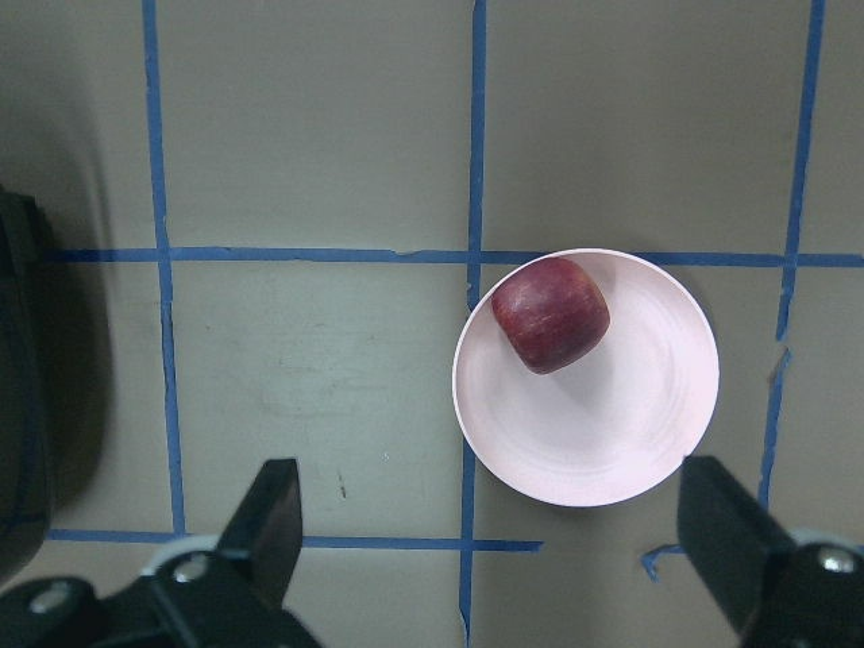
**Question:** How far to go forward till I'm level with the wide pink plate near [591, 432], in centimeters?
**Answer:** About 32.3 cm.

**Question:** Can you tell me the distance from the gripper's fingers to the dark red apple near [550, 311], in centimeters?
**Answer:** About 25.9 cm.

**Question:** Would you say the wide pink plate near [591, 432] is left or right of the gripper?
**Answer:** Right.

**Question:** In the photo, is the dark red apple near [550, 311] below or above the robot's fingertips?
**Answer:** Above.

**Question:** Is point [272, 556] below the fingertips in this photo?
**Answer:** Yes.

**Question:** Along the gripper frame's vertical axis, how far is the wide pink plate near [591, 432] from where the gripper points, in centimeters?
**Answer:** Down: 11.7 cm.

